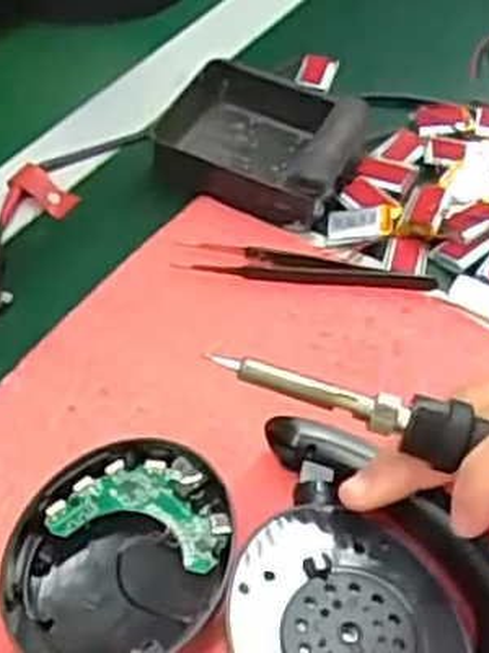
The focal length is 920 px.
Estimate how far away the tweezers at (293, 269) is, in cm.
42.8
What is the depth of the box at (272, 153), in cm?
48.3
